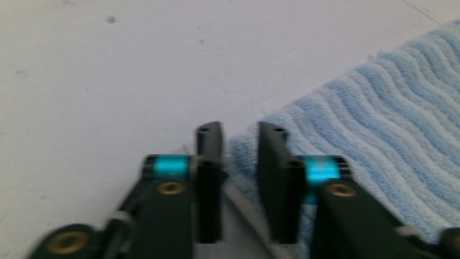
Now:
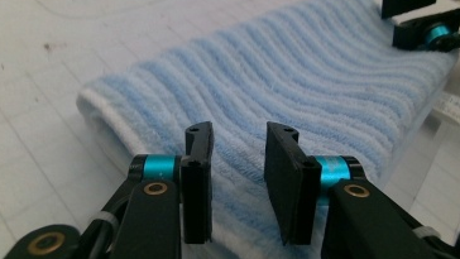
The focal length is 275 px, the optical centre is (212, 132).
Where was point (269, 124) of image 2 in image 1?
moved
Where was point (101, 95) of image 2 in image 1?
moved
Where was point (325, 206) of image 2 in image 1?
on the gripper
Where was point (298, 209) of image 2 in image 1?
on the gripper
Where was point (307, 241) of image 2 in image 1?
on the gripper
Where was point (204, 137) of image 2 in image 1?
on the gripper
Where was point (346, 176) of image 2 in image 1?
on the gripper
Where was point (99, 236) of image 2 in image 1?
on the gripper
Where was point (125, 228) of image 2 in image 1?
on the gripper
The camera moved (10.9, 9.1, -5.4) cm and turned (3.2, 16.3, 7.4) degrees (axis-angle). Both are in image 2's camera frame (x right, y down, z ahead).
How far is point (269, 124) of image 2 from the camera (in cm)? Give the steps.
Match in image 1: it moved, so can't triangulate
Depth: about 10.5 cm
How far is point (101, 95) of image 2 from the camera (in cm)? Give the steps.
Match in image 1: it moved, so can't triangulate
Depth: about 10.5 cm
